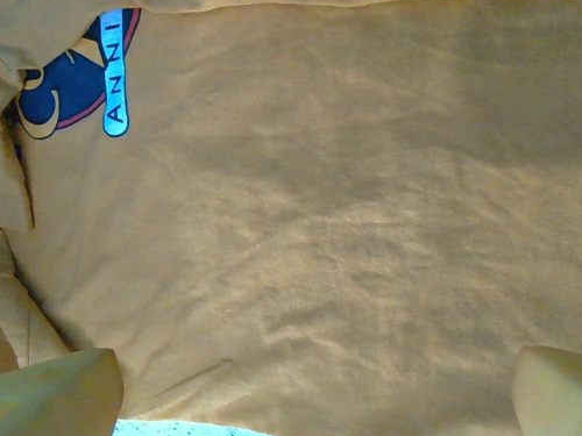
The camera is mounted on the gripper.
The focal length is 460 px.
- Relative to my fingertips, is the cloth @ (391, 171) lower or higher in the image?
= higher
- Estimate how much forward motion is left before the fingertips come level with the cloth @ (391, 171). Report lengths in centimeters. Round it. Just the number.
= 10
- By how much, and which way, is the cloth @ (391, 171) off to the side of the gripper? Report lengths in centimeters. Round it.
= 3 right
